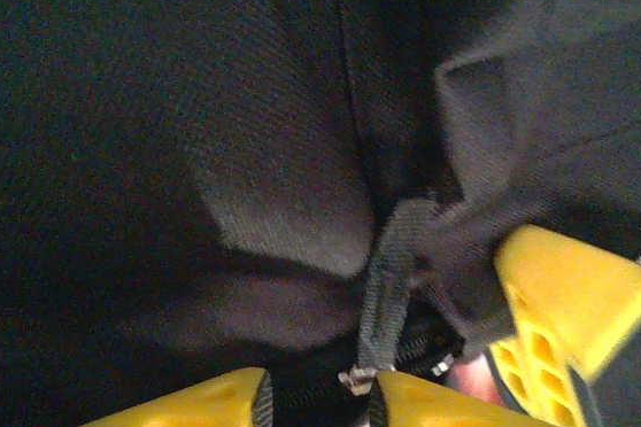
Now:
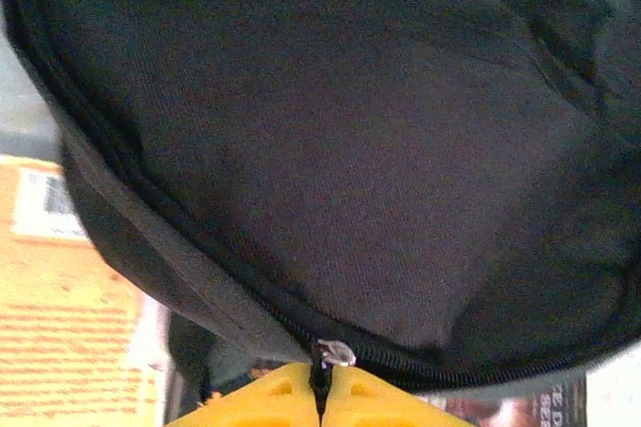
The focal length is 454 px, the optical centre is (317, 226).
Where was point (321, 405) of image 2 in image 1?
on the gripper
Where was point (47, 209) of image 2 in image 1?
out of view
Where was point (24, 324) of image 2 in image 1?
out of view
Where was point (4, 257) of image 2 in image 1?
out of view
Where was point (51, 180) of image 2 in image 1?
out of view
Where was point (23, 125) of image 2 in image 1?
out of view
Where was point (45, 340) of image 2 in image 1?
out of view
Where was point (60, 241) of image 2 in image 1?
out of view
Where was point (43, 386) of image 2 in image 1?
out of view
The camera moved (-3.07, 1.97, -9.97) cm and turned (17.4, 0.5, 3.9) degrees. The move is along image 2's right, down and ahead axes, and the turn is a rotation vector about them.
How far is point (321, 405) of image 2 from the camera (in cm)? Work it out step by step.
Match in image 1: it moves with the camera, so can't triangulate
Depth: about 7.5 cm
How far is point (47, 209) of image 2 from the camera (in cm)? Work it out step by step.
Match in image 1: out of view, so can't triangulate
Depth: about 22.1 cm
